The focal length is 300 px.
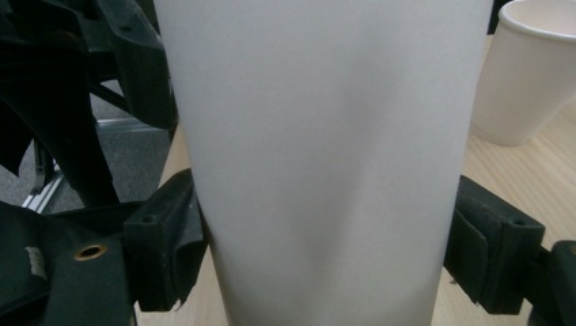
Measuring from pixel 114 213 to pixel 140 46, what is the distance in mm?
399

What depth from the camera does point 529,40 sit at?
0.699ft

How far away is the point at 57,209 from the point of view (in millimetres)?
1129

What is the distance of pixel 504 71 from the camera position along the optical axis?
0.784ft

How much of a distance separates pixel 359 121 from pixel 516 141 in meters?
0.305

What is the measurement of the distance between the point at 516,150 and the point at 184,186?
31.5cm

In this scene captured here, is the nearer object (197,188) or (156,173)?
(197,188)

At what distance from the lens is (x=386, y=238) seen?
6.1 cm

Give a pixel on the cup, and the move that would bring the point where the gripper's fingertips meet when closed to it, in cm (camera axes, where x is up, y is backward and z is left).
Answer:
(326, 155), offset (0.8, 6.0, 0.2)

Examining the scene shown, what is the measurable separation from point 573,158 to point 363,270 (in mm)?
320

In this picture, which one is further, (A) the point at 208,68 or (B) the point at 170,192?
(B) the point at 170,192

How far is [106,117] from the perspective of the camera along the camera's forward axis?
4.575ft

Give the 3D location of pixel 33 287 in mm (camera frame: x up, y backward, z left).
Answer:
(-118, -278, 241)

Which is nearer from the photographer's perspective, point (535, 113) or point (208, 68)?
point (208, 68)

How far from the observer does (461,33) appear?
0.158 ft

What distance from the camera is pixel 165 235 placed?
0.064 meters

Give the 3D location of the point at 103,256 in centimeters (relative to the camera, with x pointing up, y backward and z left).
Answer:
(-1.9, -5.9, 3.7)

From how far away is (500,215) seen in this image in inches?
2.61
